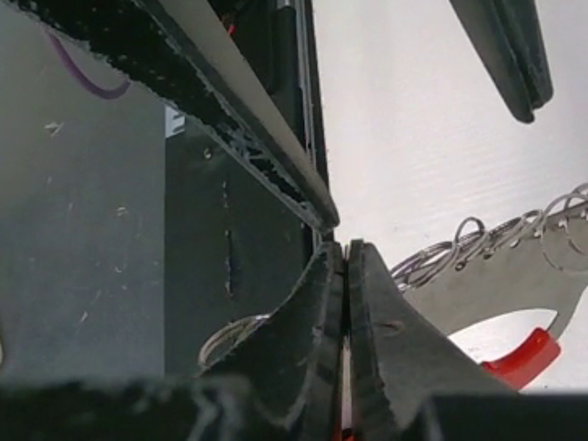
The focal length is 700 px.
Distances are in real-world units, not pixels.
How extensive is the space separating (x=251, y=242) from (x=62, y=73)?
12.34 inches

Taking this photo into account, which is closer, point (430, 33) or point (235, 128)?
point (235, 128)

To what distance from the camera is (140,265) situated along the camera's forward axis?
55.6cm

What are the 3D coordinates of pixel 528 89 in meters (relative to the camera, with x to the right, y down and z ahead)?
(0.047, -0.026, 0.135)

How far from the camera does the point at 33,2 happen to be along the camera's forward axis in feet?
0.345

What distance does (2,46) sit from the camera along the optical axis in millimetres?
761

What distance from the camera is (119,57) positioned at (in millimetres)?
115

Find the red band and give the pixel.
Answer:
(524, 357)

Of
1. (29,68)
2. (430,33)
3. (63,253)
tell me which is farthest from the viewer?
(29,68)

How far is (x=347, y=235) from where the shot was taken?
43.8 centimetres

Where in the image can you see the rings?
(574, 222)

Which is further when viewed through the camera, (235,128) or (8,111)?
(8,111)

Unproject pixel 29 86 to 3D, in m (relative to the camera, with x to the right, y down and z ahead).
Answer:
(-0.260, -0.134, 0.710)

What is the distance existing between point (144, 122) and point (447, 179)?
286 millimetres

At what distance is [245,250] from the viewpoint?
487mm

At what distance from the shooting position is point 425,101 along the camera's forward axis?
419mm

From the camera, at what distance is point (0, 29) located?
2.527ft

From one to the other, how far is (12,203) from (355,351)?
65.9 cm

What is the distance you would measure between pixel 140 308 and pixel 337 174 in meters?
0.198
